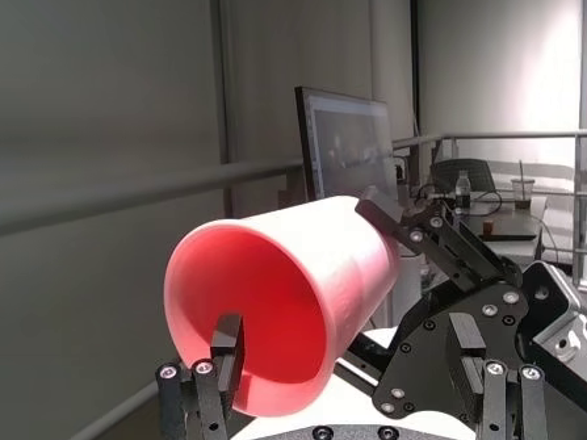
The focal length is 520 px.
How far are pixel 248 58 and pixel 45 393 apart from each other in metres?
0.959

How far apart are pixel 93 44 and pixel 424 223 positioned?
3.033 ft

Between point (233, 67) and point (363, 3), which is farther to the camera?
point (363, 3)

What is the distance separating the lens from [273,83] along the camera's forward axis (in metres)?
1.561

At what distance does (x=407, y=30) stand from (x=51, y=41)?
2.461 meters

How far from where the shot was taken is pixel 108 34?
98.9 centimetres

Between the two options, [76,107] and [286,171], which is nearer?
[76,107]

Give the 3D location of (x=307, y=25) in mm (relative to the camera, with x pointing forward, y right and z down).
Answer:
(1746, 50, -674)

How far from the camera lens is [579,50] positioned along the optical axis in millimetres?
2527

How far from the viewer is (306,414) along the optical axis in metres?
0.583

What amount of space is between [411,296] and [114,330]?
622 mm

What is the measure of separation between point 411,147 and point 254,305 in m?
2.690

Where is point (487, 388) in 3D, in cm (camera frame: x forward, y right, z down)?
(13.9, 5.3, 4.5)

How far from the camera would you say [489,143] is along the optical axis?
2.937m

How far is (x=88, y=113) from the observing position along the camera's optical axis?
963 millimetres

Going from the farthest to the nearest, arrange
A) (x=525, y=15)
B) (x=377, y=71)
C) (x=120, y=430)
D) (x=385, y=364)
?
(x=525, y=15), (x=377, y=71), (x=120, y=430), (x=385, y=364)

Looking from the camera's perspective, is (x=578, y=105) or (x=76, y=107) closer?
(x=76, y=107)

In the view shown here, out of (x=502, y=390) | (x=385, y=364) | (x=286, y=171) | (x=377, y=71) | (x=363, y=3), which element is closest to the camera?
(x=502, y=390)

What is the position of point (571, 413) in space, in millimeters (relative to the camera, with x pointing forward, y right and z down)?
(216, 118, 82)

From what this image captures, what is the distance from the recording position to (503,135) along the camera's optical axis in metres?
2.852

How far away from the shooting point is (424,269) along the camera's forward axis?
1.154 metres

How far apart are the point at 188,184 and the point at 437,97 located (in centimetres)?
248.0

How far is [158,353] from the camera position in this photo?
1171 millimetres
